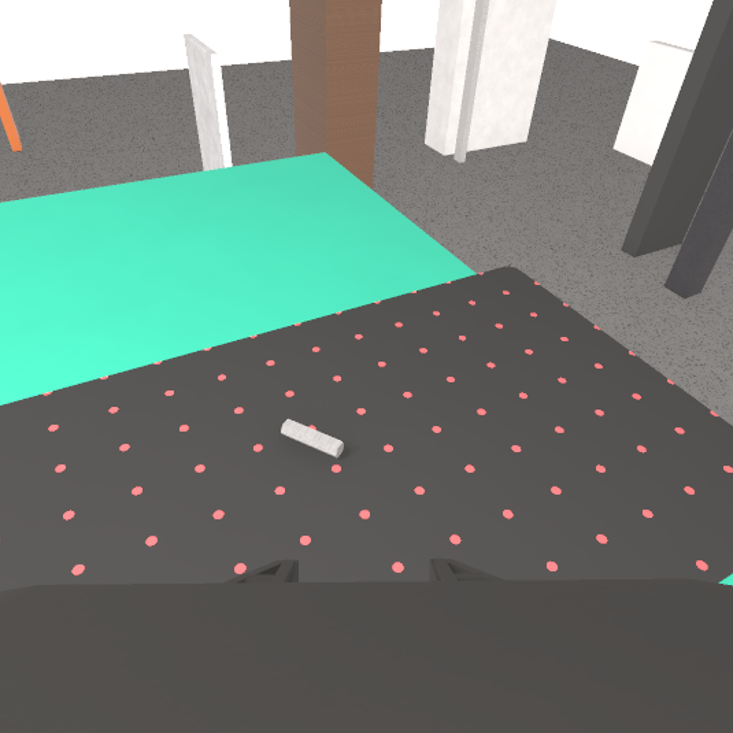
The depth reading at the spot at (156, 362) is 0.325 m.
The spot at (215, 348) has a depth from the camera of 0.336 m.
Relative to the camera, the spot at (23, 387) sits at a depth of 0.306 m.
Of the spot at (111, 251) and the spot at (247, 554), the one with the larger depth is the spot at (111, 251).
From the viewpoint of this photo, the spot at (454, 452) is 0.282 m away.
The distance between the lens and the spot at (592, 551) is 0.244 m.
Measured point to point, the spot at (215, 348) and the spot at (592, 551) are 0.225 m apart.
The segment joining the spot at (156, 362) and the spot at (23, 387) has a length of 0.068 m.
